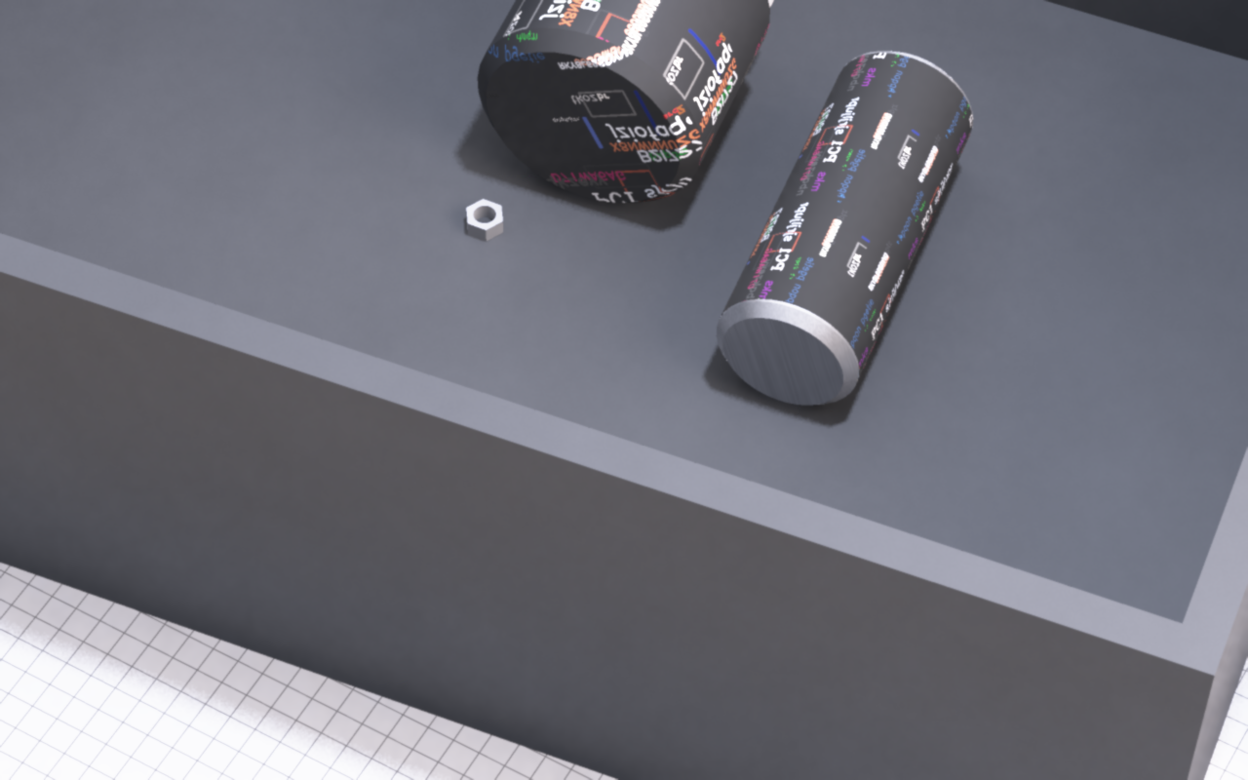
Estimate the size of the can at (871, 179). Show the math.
Physical size ≈ 13.9 cm
Edges: (766, 395), (929, 62)
Size in pixels = √((929 − 766)² + (395 − 62)²) = 371 px
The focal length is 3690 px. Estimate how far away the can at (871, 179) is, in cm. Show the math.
Depth = focal length × physical size / size in pixels = 3690 × 13.9 / 371 = 138.3 cm
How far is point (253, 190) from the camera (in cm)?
136.9
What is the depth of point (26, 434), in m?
1.20
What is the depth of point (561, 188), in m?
1.37
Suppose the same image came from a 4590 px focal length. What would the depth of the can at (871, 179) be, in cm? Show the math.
Depth = focal length × physical size / size in pixels = 4590 × 13.9 / 371 = 172.0 cm
